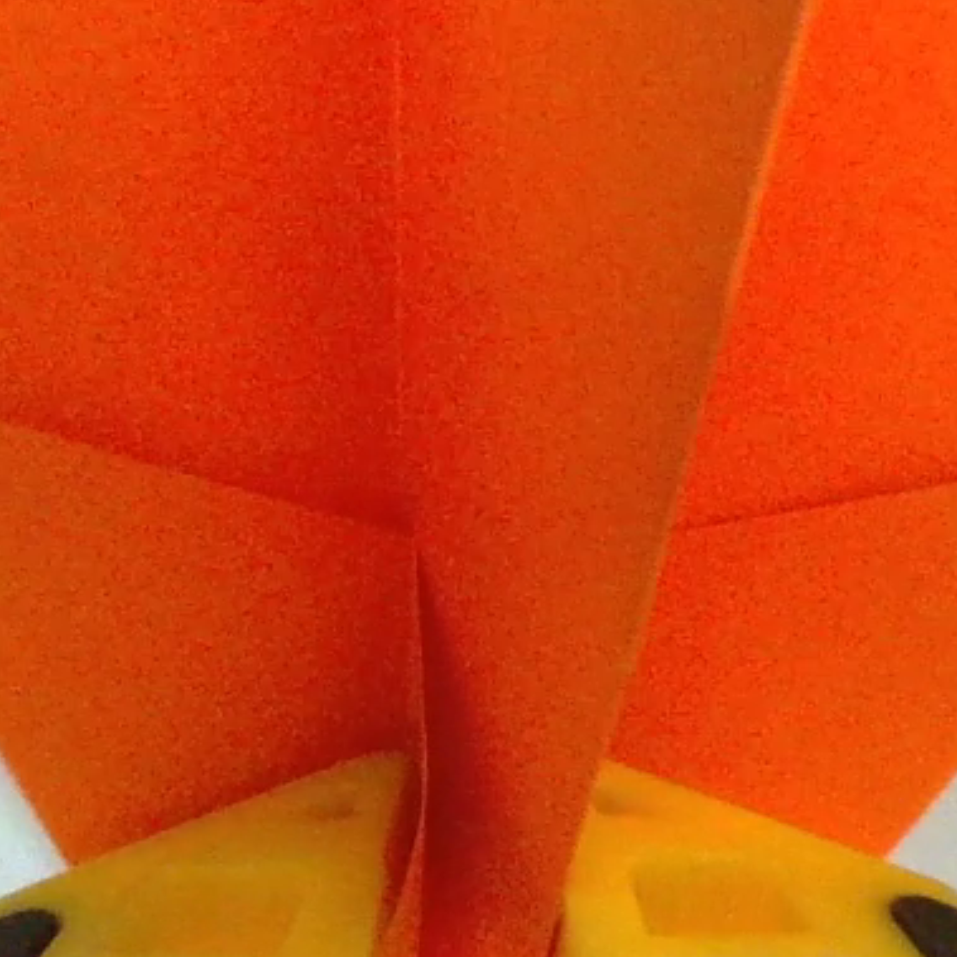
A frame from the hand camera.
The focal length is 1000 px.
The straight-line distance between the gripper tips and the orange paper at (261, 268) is 5.3 centimetres.
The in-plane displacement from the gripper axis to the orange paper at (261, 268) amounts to 1.9 centimetres to the left and 4.6 centimetres up.
